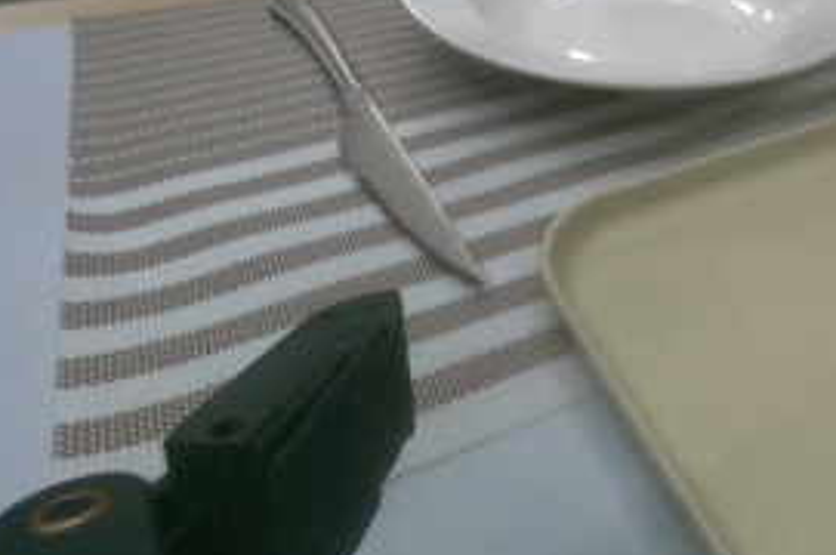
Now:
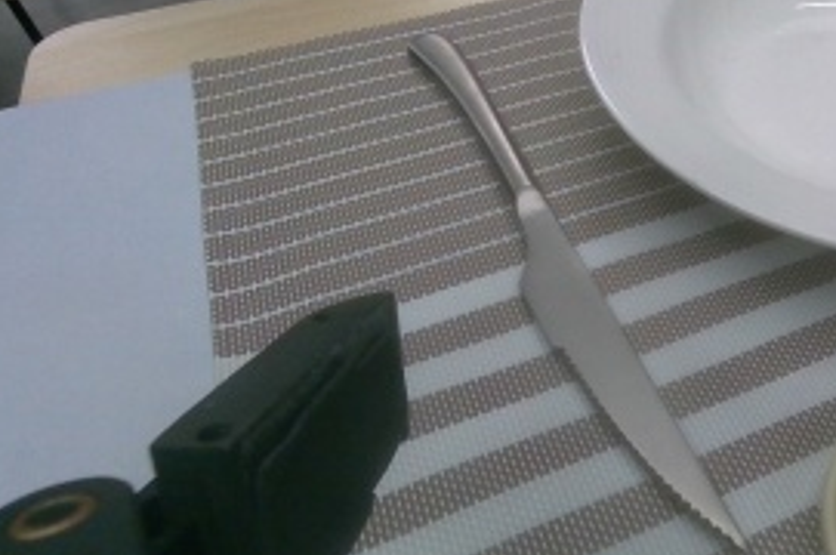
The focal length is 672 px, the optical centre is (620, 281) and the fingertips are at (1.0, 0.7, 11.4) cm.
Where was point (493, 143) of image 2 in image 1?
[331, 62]
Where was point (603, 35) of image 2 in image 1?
out of view
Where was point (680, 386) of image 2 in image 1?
[459, 203]
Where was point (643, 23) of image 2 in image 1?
out of view
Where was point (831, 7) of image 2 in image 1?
out of view
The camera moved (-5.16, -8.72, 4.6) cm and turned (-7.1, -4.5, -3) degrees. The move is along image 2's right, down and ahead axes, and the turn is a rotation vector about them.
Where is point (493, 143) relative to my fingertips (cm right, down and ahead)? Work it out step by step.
Match in image 1: (331, 62)
Lens distortion: small
With the camera's turn undone = (331, 62) rotated by (7.1, 4.5, 3) degrees = (393, -40)
Parallax in y = -40 - 143 = -183 px
Pixels from centre = -40 - 281 = -321 px
Depth = (focal length × move down - pixels from centre × move ahead) / parallax = (672 × (-8.72) - (-321) × 4.6) / (-183) = (-5859.84 - (-1476.6)) / (-183) = -4383.24 / (-183) = 24.0 cm
Right of the camera = (x - centre x) × depth / focal length = (493 - 620) × 24.0 / 672 = -4.5 cm
Down from the camera = (y - centre y) × depth / focal length = (143 - 281) × 24.0 / 672 = -4.9 cm
From the fingertips = (right, down, depth) - fingertips = (-4.5, -4.9, 24.0) - (1.0, 0.7, 11.4) = (-5.5, -5.6, 12.6) cm
Would closing now pinch that exact spot? no
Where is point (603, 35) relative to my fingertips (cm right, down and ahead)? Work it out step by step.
Match in image 1: out of view, so can't triangulate
Estimated depth ≈ 22.9 cm
Right of the camera = (x - centre x) × depth / focal length = (603 - 620) × 22.9 / 672 = -0.6 cm
Down from the camera = (y - centre y) × depth / focal length = (35 - 281) × 22.9 / 672 = -8.4 cm
From the fingertips = (right, down, depth) - fingertips = (-0.6, -8.4, 22.9) - (1.0, 0.7, 11.4) = (-1.6, -9.1, 11.5) cm
Would closing now pinch that exact spot? no
